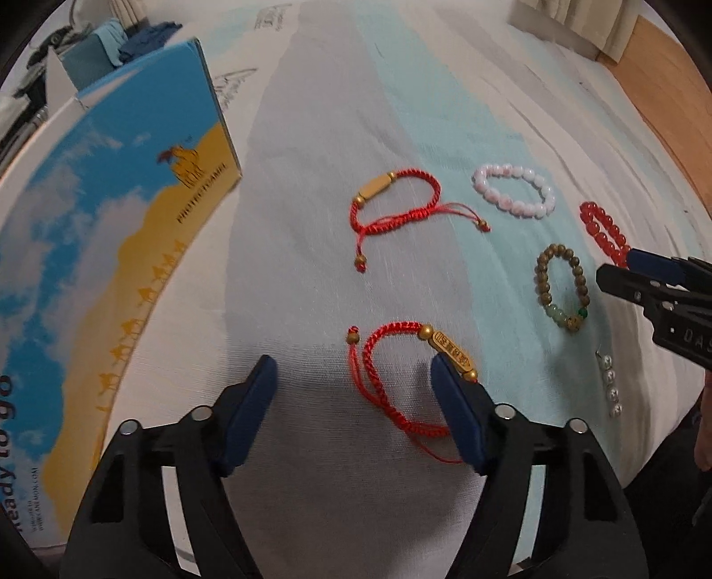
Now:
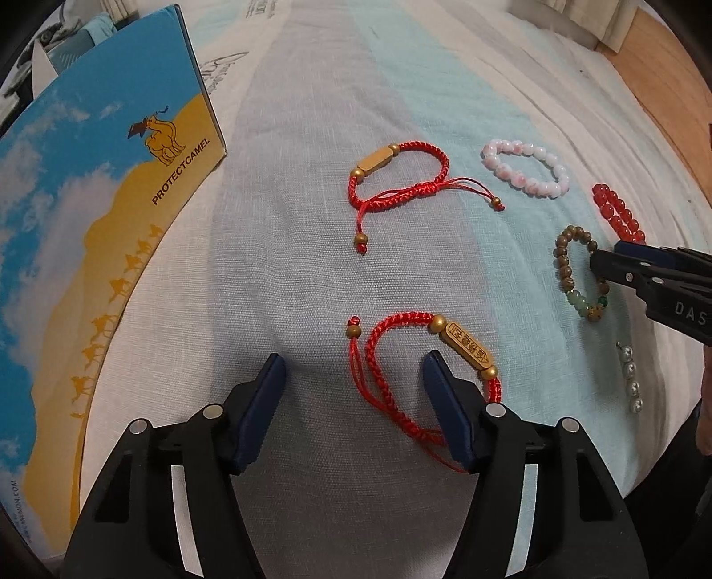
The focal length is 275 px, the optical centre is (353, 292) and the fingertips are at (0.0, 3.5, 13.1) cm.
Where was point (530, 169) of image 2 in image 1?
[518, 190]
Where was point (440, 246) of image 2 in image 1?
[430, 264]
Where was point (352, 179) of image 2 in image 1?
[354, 205]
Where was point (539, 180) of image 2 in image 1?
[525, 201]
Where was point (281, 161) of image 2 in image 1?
[291, 185]
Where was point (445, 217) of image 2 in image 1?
[435, 238]
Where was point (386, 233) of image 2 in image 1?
[383, 253]
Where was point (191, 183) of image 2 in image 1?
[211, 204]
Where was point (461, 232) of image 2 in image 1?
[449, 252]
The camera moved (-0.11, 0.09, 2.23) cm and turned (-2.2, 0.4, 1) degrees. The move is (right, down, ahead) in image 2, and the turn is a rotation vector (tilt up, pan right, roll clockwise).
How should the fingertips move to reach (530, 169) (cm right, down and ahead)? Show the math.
Same point in image 1: (518, 190)
Lens distortion: too large to triangulate
Depth by eye ≈ 16.8 cm
Right of the camera ≈ 14.1 cm
Down from the camera ≈ -9.8 cm
Offset = (right, down, depth) - fingertips = (14.1, -9.8, 16.8) - (0.0, 3.5, 13.1) = (14.1, -13.3, 3.7) cm
Between the fingers? no
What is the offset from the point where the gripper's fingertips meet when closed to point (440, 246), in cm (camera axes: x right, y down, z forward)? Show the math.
Same point in image 1: (430, 264)
Lens distortion: too large to triangulate
Depth by eye ≈ 13.7 cm
Right of the camera ≈ 4.6 cm
Down from the camera ≈ -2.4 cm
Offset = (right, down, depth) - fingertips = (4.6, -2.4, 13.7) - (0.0, 3.5, 13.1) = (4.6, -5.9, 0.6) cm
Between the fingers? no
